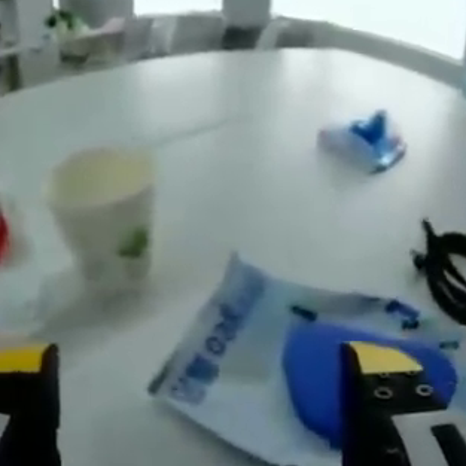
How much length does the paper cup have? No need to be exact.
around 9cm
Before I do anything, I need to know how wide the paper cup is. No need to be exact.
5cm wide.
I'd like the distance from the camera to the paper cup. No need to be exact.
I'd say 18cm.
